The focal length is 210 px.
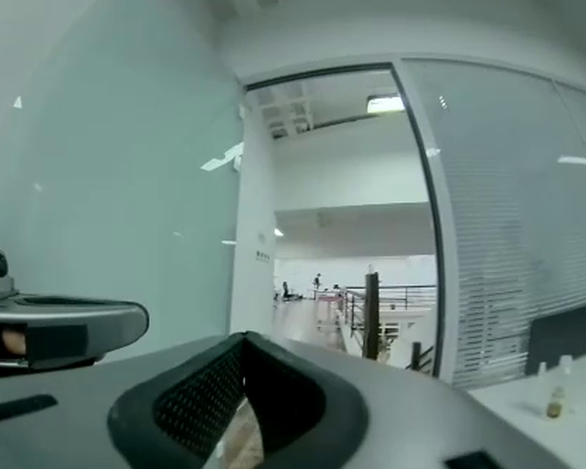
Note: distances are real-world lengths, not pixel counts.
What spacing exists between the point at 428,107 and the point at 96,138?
144.2 cm

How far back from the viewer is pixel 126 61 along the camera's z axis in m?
0.553

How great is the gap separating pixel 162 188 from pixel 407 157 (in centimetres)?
289.2

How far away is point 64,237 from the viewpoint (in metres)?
0.413

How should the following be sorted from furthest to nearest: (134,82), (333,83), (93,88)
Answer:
(333,83) > (134,82) > (93,88)

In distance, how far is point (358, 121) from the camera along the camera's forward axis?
285.9cm

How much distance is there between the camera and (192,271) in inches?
34.89

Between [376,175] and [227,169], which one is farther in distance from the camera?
[376,175]

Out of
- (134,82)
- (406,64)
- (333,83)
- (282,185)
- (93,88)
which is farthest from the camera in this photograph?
(282,185)

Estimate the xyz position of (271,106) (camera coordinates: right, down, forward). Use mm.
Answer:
(-229, -1650, 2477)

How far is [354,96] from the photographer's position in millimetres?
2379

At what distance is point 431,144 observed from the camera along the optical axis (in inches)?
34.27

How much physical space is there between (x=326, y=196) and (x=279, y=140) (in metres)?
1.164

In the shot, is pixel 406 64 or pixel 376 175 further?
pixel 376 175

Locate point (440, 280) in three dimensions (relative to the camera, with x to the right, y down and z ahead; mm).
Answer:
(592, 184, 794)

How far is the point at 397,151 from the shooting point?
8.747 feet

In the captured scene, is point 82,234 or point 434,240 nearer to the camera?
point 82,234

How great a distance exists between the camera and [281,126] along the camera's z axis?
2870 millimetres

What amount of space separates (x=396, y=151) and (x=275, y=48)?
2104 mm

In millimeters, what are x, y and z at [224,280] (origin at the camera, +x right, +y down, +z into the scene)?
(-347, 245, 1049)

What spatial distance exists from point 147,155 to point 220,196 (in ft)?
1.430

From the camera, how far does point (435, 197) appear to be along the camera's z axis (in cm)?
83.6

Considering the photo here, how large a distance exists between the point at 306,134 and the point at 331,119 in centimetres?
43.3
